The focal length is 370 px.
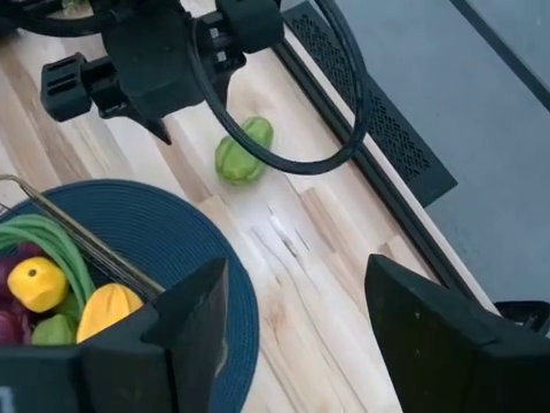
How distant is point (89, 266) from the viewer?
44.3 cm

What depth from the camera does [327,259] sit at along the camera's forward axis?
492mm

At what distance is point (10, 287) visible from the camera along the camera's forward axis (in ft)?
1.18

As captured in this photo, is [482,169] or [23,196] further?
[482,169]

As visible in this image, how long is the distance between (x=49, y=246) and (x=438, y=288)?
1.309ft

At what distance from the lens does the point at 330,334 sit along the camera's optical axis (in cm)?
46.5

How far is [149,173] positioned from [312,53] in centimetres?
60.0

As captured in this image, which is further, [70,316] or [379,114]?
[379,114]

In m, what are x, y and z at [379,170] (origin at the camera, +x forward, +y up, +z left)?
(0.519, 0.050, -0.144)

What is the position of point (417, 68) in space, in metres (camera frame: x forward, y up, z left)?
(1.684, 0.617, -0.637)

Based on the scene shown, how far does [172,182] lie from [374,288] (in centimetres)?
43.3

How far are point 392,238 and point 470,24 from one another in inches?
69.03

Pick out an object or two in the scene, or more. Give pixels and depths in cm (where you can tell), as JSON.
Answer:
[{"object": "pepper", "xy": [240, 169], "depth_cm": 46.0}, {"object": "black rail", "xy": [372, 103]}]

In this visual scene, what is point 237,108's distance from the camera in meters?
0.54

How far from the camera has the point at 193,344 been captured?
74mm

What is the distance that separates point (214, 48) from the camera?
11.22 inches

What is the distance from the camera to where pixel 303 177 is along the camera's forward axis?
1.713 ft

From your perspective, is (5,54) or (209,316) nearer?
(209,316)
